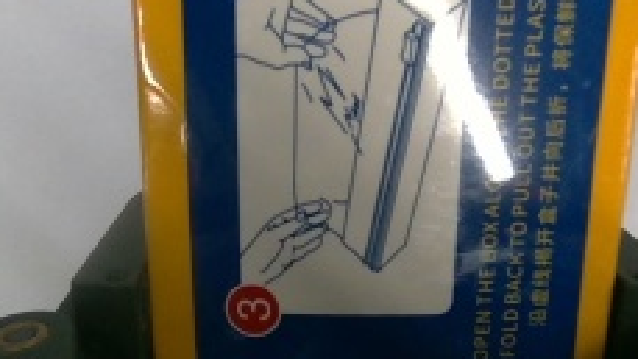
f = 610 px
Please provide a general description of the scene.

A blue box with yellow edges is seen close up, with its printed text turned sideways. A panel on it shows a line drawing of hands using a box, accompanied by instructions in English and Chinese. Dark gripper parts are visible at the lower edges against a pale background.

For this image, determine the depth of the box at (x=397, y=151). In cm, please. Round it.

6

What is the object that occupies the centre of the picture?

It is a blue and yellow box printed with an illustrated instruction.

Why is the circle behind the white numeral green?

The circle is red, not green.

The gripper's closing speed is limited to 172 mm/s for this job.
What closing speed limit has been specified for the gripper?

The gripper's closing speed is limited to 172 mm/s.

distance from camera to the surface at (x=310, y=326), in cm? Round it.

7

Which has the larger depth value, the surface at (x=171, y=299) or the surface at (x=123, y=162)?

surface at (x=123, y=162)

